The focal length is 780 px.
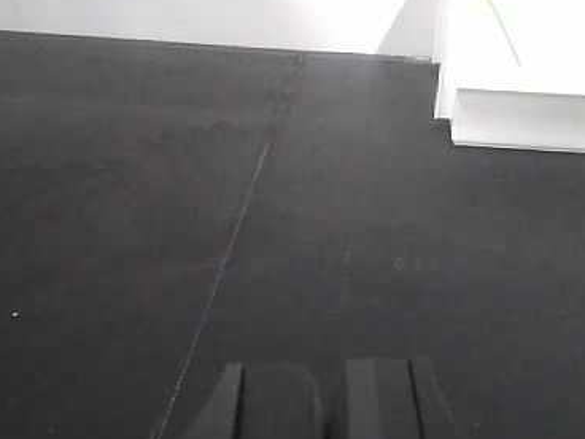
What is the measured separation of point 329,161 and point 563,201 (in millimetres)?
161

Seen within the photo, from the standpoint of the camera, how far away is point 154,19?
78.0cm

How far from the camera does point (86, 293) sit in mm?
418

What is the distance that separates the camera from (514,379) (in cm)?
36.1

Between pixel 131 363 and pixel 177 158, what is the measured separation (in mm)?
220

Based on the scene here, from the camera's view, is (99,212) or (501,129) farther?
(501,129)

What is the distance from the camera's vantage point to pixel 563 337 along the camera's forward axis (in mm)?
386

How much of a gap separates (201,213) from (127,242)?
52 millimetres

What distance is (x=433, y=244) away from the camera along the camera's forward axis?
0.463 m

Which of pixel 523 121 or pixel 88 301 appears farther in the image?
pixel 523 121

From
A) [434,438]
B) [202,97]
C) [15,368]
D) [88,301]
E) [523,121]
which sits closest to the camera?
[434,438]

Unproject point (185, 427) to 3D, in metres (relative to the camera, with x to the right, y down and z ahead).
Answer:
(-0.045, 0.088, 0.336)

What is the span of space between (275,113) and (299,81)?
0.075 m

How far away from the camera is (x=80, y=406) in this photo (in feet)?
1.138

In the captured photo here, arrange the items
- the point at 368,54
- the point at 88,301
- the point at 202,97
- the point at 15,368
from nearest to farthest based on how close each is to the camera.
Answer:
the point at 15,368 → the point at 88,301 → the point at 202,97 → the point at 368,54

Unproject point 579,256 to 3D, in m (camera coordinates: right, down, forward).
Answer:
(0.167, 0.022, 0.451)

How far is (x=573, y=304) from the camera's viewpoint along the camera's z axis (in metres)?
0.411

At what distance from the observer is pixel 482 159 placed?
0.561 meters

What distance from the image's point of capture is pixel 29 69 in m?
0.706

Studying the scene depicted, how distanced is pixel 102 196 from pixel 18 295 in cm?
11.0

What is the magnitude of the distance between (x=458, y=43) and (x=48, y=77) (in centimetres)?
35.6

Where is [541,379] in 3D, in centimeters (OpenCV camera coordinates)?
(11.6, 7.4, 36.1)

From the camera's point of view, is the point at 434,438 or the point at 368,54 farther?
the point at 368,54
